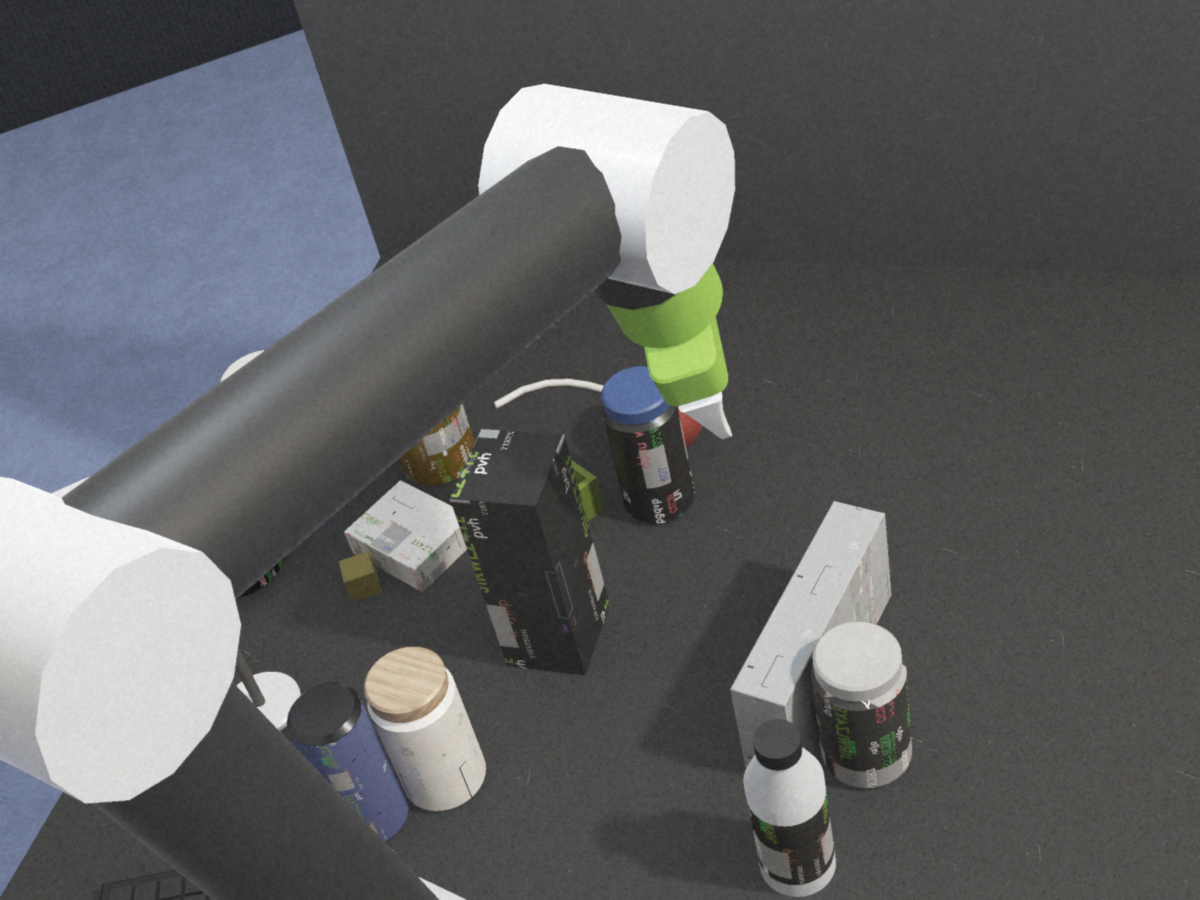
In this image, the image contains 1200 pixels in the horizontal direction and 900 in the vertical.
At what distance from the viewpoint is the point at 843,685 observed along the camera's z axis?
1053 millimetres

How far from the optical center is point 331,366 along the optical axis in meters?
0.731

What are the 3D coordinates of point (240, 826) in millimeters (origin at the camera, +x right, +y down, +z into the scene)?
(-164, 171, 727)

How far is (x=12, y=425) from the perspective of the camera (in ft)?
8.622

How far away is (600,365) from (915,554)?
38.2 cm

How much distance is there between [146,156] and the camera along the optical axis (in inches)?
125.29

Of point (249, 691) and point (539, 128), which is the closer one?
point (539, 128)

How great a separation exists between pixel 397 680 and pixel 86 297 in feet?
6.431

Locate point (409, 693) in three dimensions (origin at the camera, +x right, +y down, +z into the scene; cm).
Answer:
(-13.2, 16.8, 110.4)

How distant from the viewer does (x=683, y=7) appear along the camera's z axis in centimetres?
140.6

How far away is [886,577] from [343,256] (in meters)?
1.774

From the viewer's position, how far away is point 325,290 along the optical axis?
2.745m

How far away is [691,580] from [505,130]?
1.624 ft

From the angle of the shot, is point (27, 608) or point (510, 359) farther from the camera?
point (510, 359)

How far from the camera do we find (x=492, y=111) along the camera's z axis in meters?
1.547

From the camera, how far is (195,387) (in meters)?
2.614

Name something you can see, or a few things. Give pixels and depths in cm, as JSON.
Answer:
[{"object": "jar", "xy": [424, 728], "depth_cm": 110.7}]

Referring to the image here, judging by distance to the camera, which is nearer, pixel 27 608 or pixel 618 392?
pixel 27 608
